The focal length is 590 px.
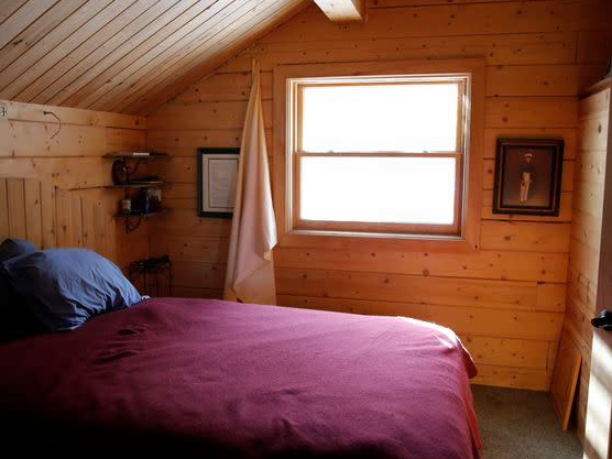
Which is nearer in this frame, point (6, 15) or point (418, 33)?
point (6, 15)

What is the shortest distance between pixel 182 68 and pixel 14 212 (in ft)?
4.45

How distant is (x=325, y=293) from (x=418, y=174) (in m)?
0.95

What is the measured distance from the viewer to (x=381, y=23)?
353cm

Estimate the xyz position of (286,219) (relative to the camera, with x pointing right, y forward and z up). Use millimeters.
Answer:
(-128, 3787, 63)

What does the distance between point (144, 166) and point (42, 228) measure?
116cm

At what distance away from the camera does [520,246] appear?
3.48 m

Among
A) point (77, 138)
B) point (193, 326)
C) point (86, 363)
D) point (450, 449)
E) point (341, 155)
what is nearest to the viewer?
point (450, 449)

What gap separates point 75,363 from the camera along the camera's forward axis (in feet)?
6.69

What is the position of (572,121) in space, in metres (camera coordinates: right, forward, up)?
(1.48, 3.35, 0.60)

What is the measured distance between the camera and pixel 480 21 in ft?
11.2

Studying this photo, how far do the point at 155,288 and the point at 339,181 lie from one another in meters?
1.47

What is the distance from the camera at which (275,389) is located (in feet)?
6.31

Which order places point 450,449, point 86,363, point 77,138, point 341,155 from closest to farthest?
point 450,449 < point 86,363 < point 77,138 < point 341,155

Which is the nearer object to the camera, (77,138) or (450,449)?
(450,449)

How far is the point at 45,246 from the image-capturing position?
291cm

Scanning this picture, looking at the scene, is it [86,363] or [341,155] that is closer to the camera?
[86,363]

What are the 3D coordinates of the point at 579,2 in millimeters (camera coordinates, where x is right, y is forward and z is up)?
(1484, 3298, 1234)

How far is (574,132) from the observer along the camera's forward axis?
336 centimetres

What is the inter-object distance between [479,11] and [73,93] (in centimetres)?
230

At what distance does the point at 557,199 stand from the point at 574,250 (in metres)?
0.30

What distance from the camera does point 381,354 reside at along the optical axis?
88.6 inches

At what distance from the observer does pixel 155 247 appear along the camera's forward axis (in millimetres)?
4022
